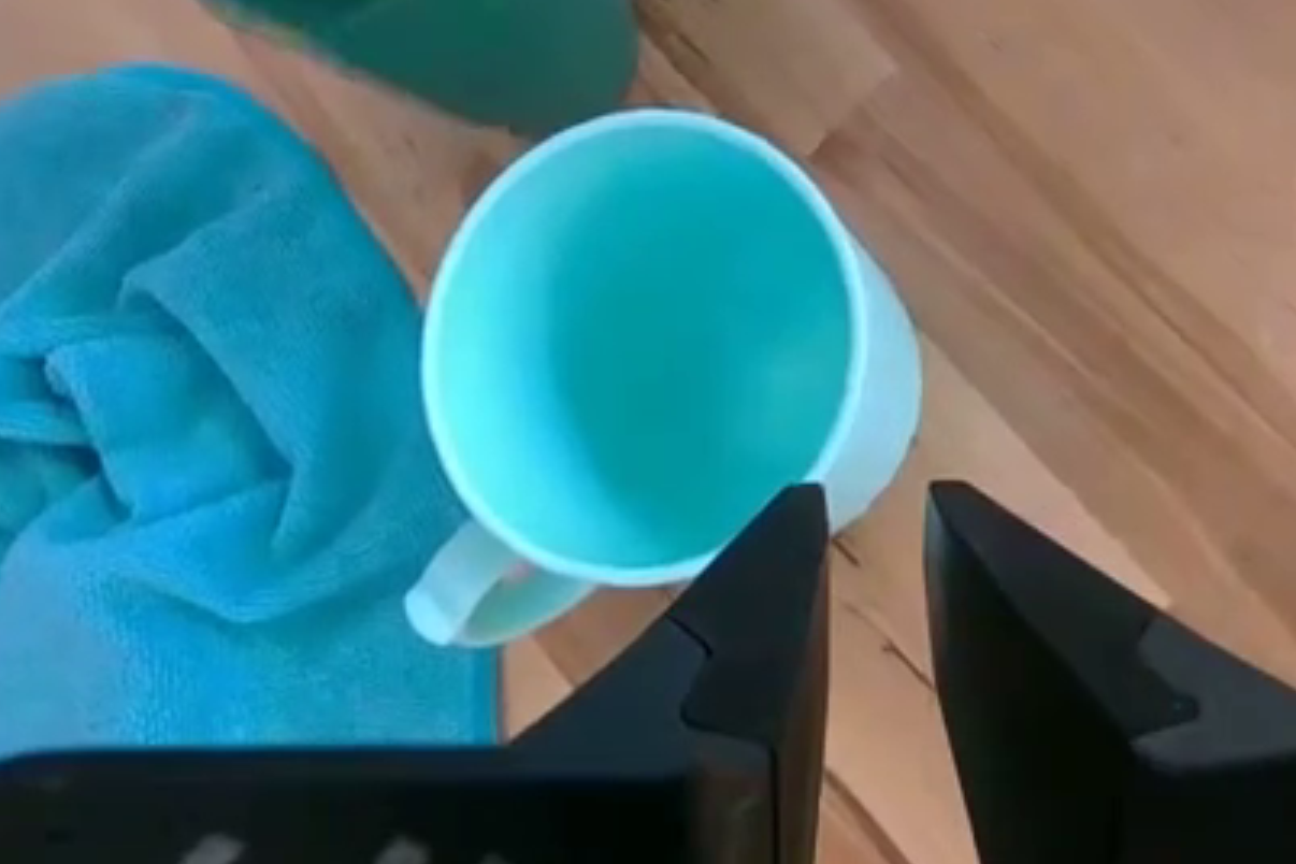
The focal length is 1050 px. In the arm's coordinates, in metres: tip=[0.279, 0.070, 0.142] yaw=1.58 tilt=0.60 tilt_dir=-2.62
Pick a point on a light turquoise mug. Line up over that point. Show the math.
Light turquoise mug: pixel (672, 343)
Going straight down, the gripper lands at: (1031, 520)
Error right in the image ≈ -0.089 m
Error up in the image ≈ 0.045 m
Image right, in the arm's axes = (cos(yaw), sin(yaw)) = (cos(1.58), sin(1.58)) = (-0.009, 1.000)
Image up, in the arm's axes = (-sin(yaw), cos(yaw)) = (-1.000, -0.009)
Move = error right × image right + error up × image up = -0.089 × (-0.009, 1.000) + 0.045 × (-1.000, -0.009) = (-0.044, -0.089) m
New position = tip + move = (0.279, 0.070) + (-0.044, -0.089) = (0.235, -0.019) m
Length of the move = √((-0.044)² + (-0.089)²) = 0.099 m
Lined up to begin with (within 0.02 m)? 0.099 ≥ 0.02, so no
